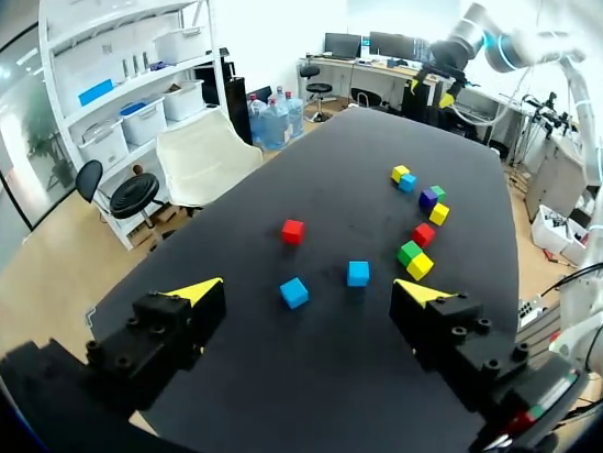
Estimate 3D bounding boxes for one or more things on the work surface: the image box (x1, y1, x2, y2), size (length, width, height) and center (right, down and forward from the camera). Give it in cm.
blue cube: [280, 277, 309, 309]; [3.4, 3.2, 2.9]; [-1.1, 10.4, 33.6] cm
blue cube: [347, 262, 370, 287]; [3.4, 2.9, 2.9]; [8.7, 8.0, 35.2] cm
yellow cube: [406, 253, 434, 281]; [3.4, 3.4, 2.9]; [19.8, 7.6, 35.1] cm
green cube: [397, 241, 423, 267]; [3.7, 2.6, 2.9]; [18.3, 5.5, 37.1] cm
red cube: [282, 220, 305, 245]; [3.4, 2.9, 3.0]; [-1.3, 1.6, 41.4] cm

